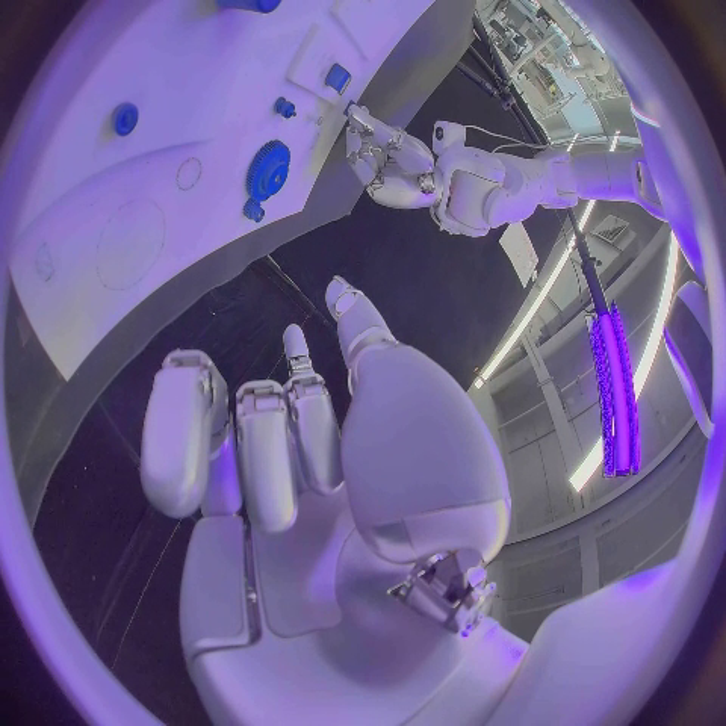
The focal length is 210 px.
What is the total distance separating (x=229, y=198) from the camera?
0.542 feet

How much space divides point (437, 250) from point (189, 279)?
1.04 m

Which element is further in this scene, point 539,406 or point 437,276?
point 539,406

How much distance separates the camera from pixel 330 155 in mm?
287

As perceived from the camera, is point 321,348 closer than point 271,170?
No

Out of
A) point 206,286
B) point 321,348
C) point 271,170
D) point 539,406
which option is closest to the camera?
point 271,170

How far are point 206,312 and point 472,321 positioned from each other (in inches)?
49.57

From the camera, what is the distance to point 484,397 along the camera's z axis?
2466mm

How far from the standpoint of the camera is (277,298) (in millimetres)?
798

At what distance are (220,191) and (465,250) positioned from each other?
112.5 cm

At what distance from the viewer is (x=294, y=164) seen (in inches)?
8.85

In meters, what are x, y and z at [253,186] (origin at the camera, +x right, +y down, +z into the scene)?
(-0.111, -0.151, 0.172)

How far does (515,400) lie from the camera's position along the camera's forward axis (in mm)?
2454

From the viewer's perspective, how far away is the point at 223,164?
4.99 inches

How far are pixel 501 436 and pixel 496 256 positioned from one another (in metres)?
2.52

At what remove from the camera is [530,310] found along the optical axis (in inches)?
75.94

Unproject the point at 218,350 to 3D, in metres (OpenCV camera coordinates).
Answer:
(-0.469, -0.033, 0.601)

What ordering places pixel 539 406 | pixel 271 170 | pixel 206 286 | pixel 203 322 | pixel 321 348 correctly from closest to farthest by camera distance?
pixel 271 170
pixel 206 286
pixel 203 322
pixel 321 348
pixel 539 406

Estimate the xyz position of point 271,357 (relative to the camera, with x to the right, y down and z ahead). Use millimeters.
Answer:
(-337, -14, 769)

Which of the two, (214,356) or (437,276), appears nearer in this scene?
(214,356)

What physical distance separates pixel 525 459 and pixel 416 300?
2.81m

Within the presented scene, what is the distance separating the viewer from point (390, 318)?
101.7cm

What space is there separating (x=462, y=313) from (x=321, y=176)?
973 mm
